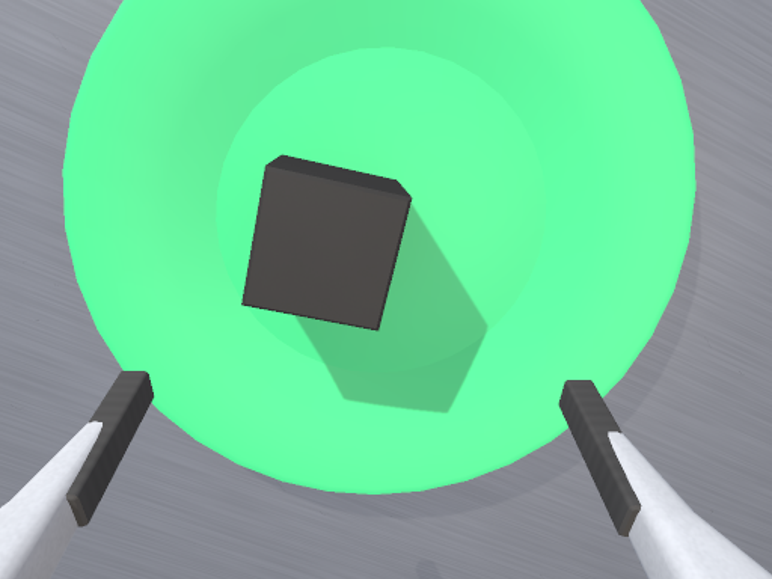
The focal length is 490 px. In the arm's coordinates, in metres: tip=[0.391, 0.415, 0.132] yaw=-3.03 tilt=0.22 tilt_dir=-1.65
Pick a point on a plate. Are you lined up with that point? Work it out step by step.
Plate: at (418, 92)
Where the gripper would land: (352, 303)
Offset right in the image: about 0.026 m
Offset up in the image: about 0.071 m
Image right, in the arm's axes = (cos(yaw), sin(yaw)) = (cos(-3.03), sin(-3.03)) = (-0.994, -0.111)
Image up, in the arm's axes = (-sin(yaw), cos(yaw)) = (0.111, -0.994)
Move = offset right * image right + offset up * image up = 0.026 * (-0.994, -0.111) + 0.071 * (0.111, -0.994) = (-0.018, -0.073) m
Target = tip + move = (0.391, 0.415) + (-0.018, -0.073) = (0.373, 0.342) m
Length of the move = sqrt((-0.018)^2 + (-0.073)^2) = 0.075 m
Lined up (within 0.02 m)? 0.075 >= 0.02, so no
